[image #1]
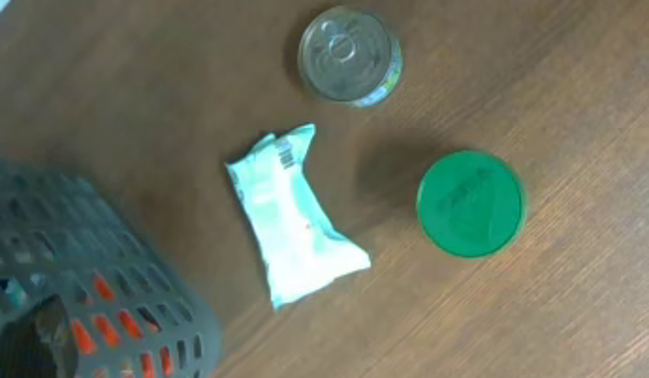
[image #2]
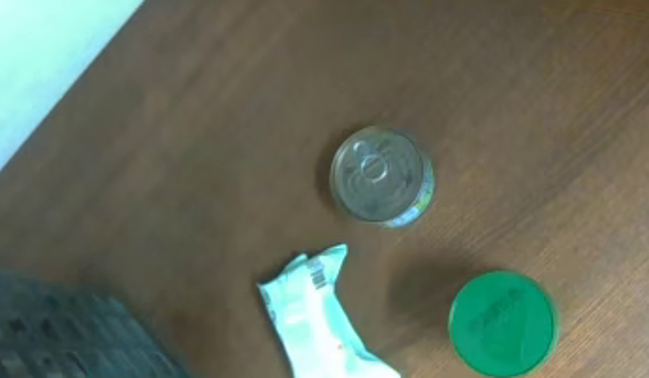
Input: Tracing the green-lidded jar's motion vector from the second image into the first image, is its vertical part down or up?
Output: up
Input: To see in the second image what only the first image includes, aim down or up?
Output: down
